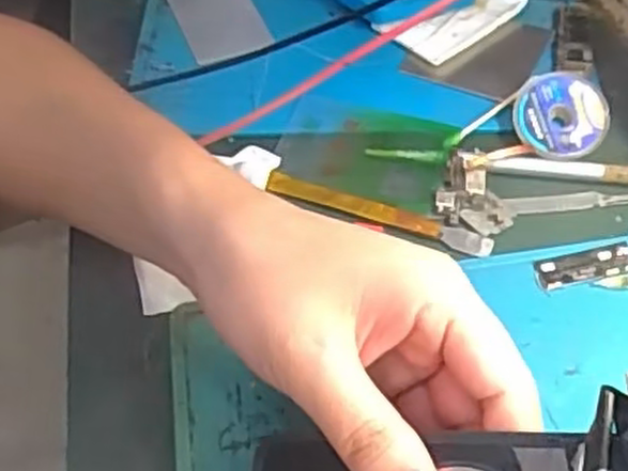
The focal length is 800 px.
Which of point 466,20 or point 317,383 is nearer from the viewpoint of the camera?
point 317,383

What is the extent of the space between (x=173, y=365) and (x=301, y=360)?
11.1cm

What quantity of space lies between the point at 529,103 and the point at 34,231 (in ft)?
3.906

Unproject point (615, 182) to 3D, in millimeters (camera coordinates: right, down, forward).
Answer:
(146, -26, 384)

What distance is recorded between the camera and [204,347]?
33.6 cm

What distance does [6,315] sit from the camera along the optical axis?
52.75 inches

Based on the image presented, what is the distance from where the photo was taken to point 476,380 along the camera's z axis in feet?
0.776

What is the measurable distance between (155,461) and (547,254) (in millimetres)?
190

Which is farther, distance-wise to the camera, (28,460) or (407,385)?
(28,460)

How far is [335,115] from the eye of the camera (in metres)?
0.422

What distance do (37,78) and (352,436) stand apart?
218 mm

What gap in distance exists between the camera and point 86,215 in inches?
13.59

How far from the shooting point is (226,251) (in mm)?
256

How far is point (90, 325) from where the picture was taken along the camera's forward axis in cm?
34.8

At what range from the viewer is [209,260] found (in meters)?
0.259

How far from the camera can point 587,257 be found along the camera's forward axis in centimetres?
35.3

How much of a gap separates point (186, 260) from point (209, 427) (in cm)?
7.9

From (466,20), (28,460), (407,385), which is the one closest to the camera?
(407,385)

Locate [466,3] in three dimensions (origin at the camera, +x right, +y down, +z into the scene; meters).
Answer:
(0.089, -0.133, 0.471)

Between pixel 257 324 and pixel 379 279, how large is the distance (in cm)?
4.0

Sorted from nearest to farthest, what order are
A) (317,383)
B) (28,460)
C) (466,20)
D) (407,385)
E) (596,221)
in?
(317,383) → (407,385) → (596,221) → (466,20) → (28,460)

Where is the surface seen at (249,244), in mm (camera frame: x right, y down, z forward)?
(-20, 3, 254)
